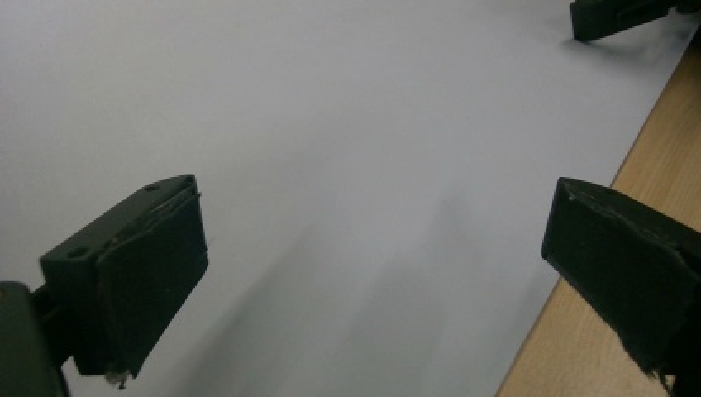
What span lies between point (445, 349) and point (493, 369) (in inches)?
0.62

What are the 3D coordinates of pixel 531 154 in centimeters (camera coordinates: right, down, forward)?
(8.1, -2.0, 16.0)

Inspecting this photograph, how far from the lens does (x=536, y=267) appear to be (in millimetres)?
131

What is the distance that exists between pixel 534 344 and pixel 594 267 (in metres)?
0.055

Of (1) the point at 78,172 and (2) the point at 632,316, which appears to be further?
(1) the point at 78,172

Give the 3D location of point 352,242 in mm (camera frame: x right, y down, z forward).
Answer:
(1, 16, 133)

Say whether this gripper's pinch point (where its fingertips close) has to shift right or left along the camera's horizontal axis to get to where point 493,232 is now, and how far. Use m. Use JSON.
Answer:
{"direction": "right", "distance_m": 0.045}

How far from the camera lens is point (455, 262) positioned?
0.131 metres

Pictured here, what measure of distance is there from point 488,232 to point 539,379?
5.2 centimetres

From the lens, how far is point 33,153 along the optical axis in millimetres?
149

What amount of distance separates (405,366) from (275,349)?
0.041m

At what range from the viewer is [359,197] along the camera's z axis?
14.4 cm

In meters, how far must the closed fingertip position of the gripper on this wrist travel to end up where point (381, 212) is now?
0.029

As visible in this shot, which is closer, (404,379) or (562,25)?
(404,379)

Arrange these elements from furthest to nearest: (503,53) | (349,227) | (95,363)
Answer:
(503,53), (349,227), (95,363)

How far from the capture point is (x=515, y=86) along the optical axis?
184 millimetres

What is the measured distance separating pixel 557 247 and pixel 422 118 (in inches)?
3.88

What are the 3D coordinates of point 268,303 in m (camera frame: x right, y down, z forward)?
(-0.027, 0.035, 0.120)

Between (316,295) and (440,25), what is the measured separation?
17.3cm

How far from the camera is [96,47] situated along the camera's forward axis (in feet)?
0.617

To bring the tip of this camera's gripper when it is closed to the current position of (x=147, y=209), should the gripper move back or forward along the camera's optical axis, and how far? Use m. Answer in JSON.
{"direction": "back", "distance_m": 0.039}

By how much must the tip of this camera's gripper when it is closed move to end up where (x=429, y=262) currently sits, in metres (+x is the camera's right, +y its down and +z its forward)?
(0.019, 0.021, 0.019)

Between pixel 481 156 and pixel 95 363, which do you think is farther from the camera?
pixel 481 156

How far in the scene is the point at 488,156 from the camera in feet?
0.520

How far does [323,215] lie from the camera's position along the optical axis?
0.455 feet

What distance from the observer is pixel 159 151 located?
0.152 metres

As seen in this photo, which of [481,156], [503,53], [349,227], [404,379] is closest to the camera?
[404,379]
